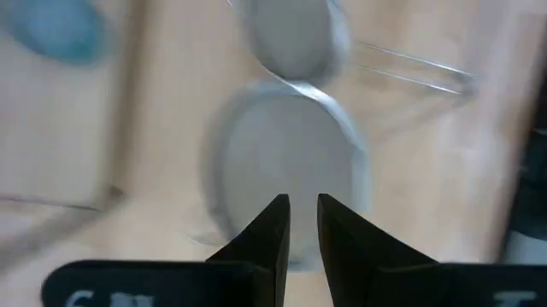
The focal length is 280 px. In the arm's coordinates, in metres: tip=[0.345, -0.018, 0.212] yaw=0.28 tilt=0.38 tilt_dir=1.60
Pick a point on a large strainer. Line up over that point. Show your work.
Large strainer: at (286, 166)
Where the gripper would land: (268, 176)
Offset right in the picture ≈ 0.020 m
Offset up in the picture ≈ 0.011 m
Picture right, in the arm's axes = (cos(yaw), sin(yaw)) = (cos(0.28), sin(0.28)) = (0.961, 0.276)
Picture up, in the arm's axes = (-sin(yaw), cos(yaw)) = (-0.276, 0.961)
Move = offset right × picture right + offset up × picture up = 0.020 × (0.961, 0.276) + 0.011 × (-0.276, 0.961) = (0.016, 0.016) m
New position = tip + move = (0.345, -0.018) + (0.016, 0.016) = (0.361, -0.002) m
Length of the move = √(0.016² + 0.016²) = 0.023 m
Lined up before the move (within 0.02 m)? 0.023 ≥ 0.02, so no
